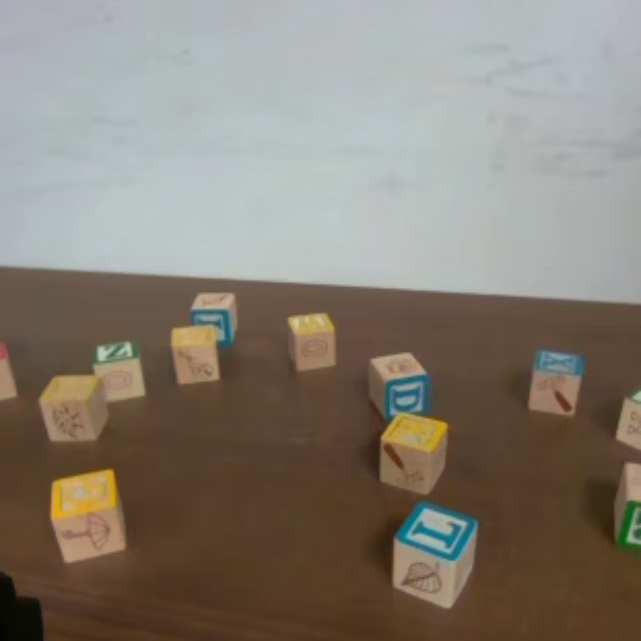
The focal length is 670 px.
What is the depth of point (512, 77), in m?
0.53
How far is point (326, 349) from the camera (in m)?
0.50
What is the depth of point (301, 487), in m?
0.38
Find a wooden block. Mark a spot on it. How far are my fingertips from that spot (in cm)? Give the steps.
Where the fingertips would meet: pixel (347, 614), depth ~ 9.5 cm
Wooden block: pixel (433, 549), depth ~ 29.6 cm
Ahead = object depth - fingertip depth = 29.6 - 9.5 = 20.1 cm
Right of the fingertips ~ 3.8 cm
Down from the fingertips ~ 4.5 cm
Straight-line distance = sqrt(ahead**2 + right**2 + down**2) = sqrt(20.1**2 + 3.8**2 + 4.5**2) = 20.9 cm
